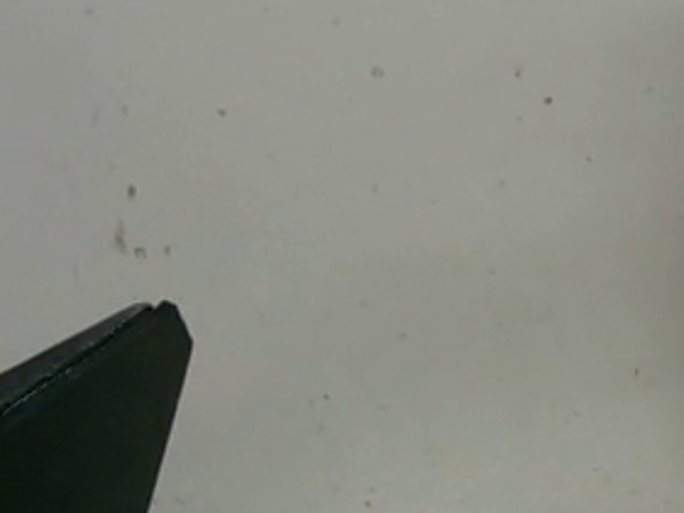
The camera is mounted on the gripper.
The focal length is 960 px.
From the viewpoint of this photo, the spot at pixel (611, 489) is 0.49 m away.
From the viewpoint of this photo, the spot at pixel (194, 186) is 0.55 m away.
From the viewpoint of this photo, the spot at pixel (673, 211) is 0.56 m away.
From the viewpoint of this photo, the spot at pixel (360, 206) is 0.55 m away.
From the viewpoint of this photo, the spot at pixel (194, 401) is 0.50 m away.
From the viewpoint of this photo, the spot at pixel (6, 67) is 0.58 m away.
